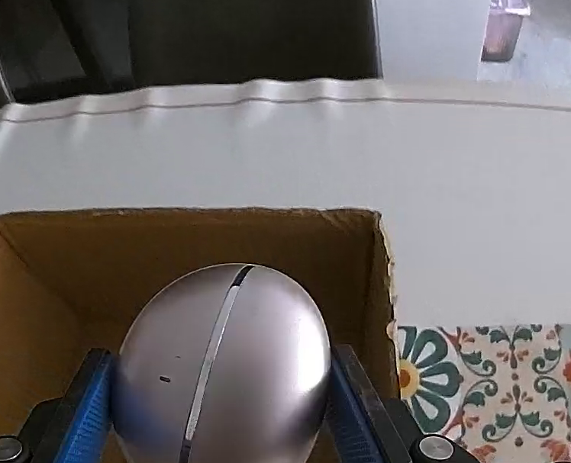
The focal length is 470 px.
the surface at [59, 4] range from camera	136 cm
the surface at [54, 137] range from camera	52 cm
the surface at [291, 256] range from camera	25 cm
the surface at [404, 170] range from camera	44 cm
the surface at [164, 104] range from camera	52 cm
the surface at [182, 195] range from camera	44 cm
